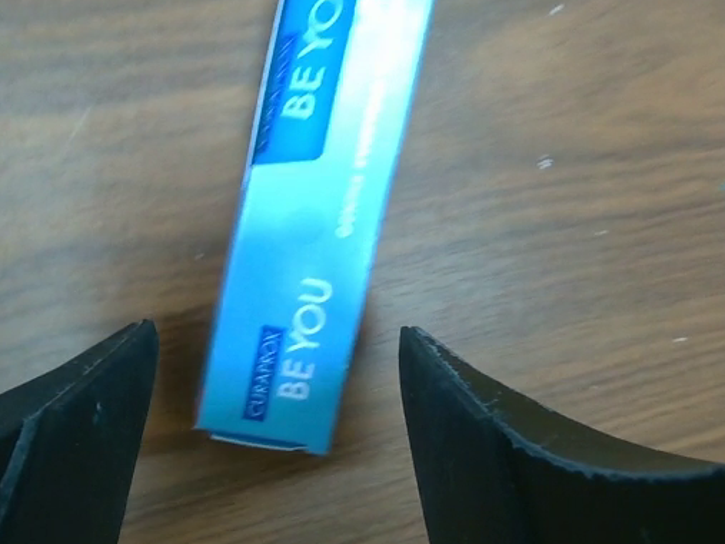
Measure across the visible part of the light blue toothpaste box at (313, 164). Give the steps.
Actual span ~ 3.4 cm
Endpoints: (250, 150), (390, 183)
Apparent span = sqrt((390 - 250)**2 + (183 - 150)**2) = 144 px
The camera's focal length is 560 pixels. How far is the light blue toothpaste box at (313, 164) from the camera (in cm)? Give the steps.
Distance = focal length * actual span / apparent span = 560 * 3.4 / 144 = 13.2 cm
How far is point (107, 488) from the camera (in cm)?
11.2
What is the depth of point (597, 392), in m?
0.183
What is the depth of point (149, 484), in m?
0.163
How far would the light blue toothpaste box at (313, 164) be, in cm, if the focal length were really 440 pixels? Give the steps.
Distance = focal length * actual span / apparent span = 440 * 3.4 / 144 = 10.4 cm
